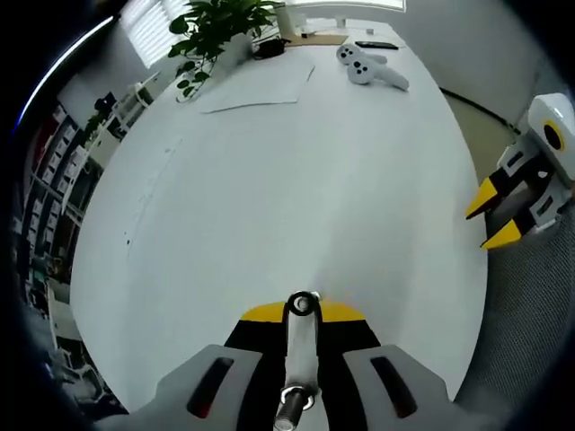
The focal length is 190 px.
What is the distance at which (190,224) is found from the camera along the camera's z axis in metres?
0.251

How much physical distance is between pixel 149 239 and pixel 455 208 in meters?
0.477

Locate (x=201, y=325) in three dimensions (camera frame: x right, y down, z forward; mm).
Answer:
(-121, 136, 189)

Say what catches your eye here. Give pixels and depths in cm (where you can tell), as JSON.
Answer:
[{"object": "washer", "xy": [302, 296], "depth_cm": 12.5}, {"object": "stud", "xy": [289, 413]}]

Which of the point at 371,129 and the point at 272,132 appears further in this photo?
the point at 272,132

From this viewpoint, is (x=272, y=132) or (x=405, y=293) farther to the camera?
(x=272, y=132)

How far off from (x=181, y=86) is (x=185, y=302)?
2.007ft

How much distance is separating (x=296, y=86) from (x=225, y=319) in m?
0.443

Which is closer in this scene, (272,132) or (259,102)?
(272,132)

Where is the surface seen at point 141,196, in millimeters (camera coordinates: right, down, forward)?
(-347, -49, 314)

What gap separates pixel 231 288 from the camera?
0.667 ft

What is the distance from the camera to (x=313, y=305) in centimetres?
11.9

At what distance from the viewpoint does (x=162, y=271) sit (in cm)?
23.0

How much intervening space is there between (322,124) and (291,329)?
0.291 metres

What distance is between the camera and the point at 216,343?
0.583 feet

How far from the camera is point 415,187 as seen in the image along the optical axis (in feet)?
0.682

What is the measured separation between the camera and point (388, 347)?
2.17 inches

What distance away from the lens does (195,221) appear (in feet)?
0.824
